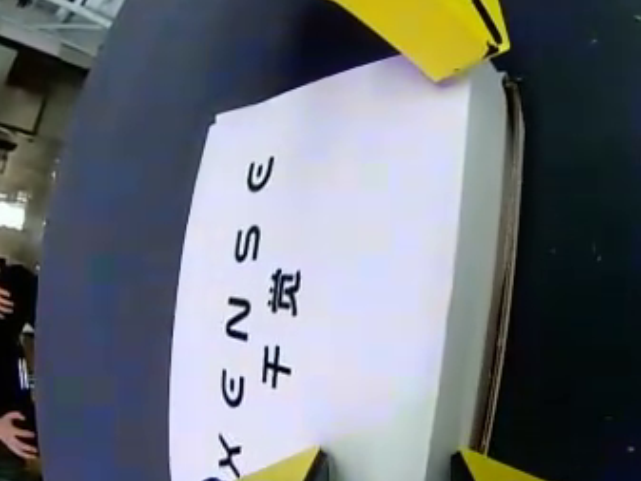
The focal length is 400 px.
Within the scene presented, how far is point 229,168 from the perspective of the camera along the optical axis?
161 millimetres

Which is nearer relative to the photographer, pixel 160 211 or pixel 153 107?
pixel 160 211

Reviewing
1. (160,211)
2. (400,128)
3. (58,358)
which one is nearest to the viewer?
(400,128)

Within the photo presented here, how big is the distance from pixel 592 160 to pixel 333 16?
168 millimetres

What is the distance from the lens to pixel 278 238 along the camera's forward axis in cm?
12.9

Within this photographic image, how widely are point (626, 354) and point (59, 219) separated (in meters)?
0.548

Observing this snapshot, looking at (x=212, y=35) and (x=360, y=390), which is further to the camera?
(x=212, y=35)

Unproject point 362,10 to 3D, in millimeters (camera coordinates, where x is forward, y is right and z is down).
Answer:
(81, 7, -53)

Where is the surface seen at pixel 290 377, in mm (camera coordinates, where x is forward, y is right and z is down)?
(115, -10, 40)

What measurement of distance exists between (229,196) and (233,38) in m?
0.181

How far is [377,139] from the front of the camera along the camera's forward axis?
111mm

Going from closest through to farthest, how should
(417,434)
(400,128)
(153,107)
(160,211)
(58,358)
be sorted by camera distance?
(417,434) < (400,128) < (160,211) < (153,107) < (58,358)

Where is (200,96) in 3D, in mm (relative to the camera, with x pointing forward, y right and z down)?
(276, -91, -108)

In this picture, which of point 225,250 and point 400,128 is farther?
point 225,250

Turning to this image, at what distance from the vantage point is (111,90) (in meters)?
0.408

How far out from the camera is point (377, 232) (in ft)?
0.343

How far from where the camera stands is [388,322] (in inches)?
3.82

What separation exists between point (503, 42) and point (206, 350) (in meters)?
0.142

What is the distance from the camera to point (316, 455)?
0.316ft

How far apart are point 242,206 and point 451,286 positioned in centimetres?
8.6

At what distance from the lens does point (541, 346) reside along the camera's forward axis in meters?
0.125

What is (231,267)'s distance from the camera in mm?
144
